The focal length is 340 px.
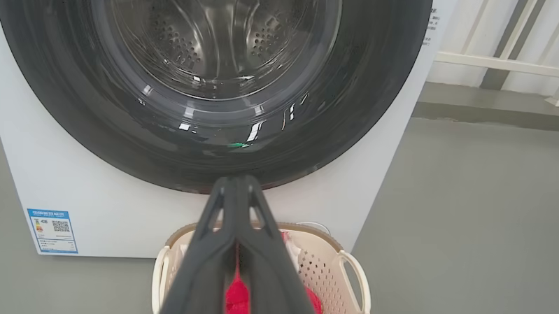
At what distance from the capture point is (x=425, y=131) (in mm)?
1319

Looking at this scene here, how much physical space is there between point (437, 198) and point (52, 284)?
910mm

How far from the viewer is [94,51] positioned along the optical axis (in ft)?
1.270

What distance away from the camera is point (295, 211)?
585 mm

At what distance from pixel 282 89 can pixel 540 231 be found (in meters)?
0.814

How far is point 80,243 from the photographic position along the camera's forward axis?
57.5 cm

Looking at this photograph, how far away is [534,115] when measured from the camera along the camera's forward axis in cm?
139.1

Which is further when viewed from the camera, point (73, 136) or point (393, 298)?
point (393, 298)

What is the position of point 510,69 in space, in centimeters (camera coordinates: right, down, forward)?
(93.1, -35.6, 145.6)

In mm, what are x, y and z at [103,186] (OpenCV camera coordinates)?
(-273, 47, 509)

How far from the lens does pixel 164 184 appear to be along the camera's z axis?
18.81 inches

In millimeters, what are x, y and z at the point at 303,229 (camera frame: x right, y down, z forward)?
(38, 117, 578)

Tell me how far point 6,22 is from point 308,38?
0.359 m

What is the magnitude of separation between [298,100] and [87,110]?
0.915 feet

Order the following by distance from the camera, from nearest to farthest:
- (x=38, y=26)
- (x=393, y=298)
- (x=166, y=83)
(x=38, y=26), (x=166, y=83), (x=393, y=298)

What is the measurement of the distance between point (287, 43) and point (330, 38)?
5.9 centimetres

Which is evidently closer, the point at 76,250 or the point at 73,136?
the point at 73,136

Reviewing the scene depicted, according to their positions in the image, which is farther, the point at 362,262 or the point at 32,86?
the point at 362,262

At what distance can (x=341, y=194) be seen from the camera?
1.901 feet

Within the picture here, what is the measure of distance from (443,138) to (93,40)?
4.030 feet

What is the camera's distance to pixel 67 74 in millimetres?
375

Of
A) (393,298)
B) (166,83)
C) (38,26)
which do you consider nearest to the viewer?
(38,26)

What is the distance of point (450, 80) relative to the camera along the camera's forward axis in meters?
1.606
